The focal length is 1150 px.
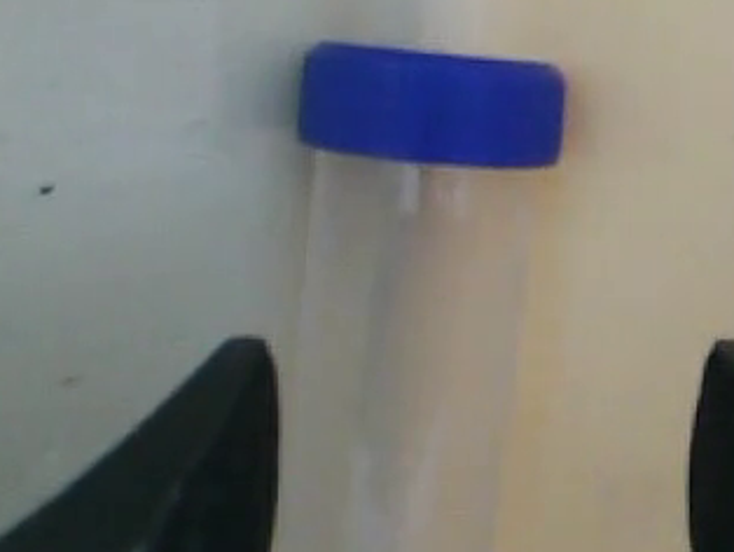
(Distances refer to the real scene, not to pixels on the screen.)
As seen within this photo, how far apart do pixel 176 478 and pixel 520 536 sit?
77 millimetres

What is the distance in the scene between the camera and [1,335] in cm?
14.1

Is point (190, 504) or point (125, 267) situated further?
point (125, 267)

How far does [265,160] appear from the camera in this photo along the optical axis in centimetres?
14.5

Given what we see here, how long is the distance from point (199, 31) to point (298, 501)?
0.198ft

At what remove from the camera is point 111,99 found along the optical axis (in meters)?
0.139

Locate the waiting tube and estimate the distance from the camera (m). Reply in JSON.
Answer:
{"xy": [431, 106], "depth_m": 0.128}

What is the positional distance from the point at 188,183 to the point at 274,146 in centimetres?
1.1

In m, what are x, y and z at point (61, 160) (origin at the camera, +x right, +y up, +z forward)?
(-0.035, 0.014, 0.139)

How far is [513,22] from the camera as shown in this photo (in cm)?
14.8

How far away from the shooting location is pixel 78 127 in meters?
0.139

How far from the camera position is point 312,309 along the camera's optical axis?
0.491 feet

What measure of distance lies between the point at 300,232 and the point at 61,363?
3.1 cm

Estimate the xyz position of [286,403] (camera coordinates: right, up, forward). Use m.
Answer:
(-0.010, -0.016, 0.151)

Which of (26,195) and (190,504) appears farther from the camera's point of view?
(26,195)

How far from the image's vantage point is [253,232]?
14.6 cm

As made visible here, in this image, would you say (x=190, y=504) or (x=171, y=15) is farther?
(x=171, y=15)

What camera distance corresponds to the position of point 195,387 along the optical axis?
0.107 meters
